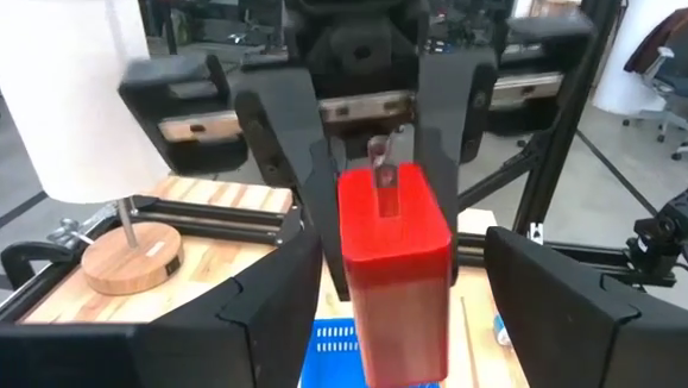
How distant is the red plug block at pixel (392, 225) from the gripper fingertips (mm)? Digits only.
11
